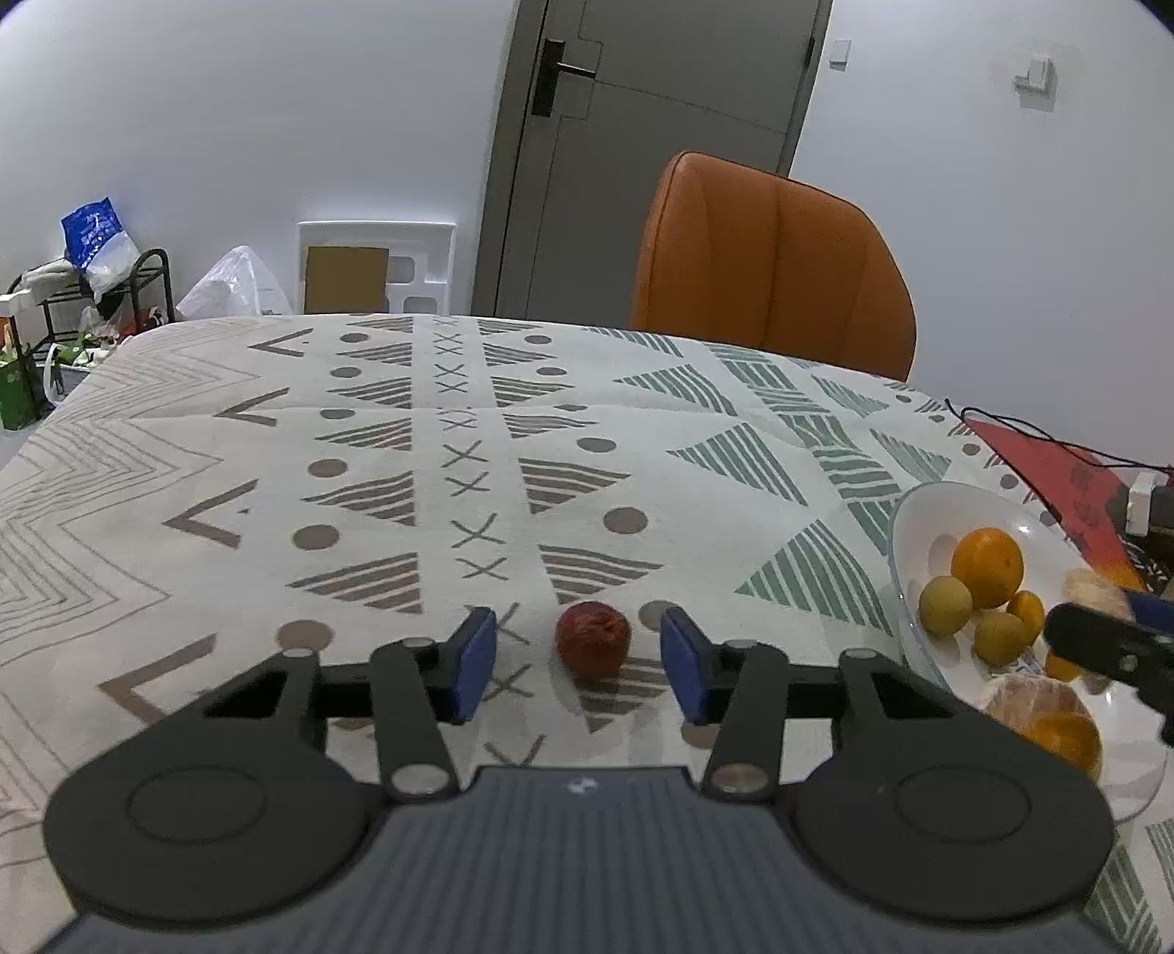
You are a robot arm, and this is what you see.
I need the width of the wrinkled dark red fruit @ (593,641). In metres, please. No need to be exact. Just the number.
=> 0.02
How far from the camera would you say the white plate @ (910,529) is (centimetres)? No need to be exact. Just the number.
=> 22
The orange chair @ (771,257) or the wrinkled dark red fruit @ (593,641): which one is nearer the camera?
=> wrinkled dark red fruit
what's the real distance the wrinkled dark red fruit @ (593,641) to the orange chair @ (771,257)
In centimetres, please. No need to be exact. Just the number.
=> 66
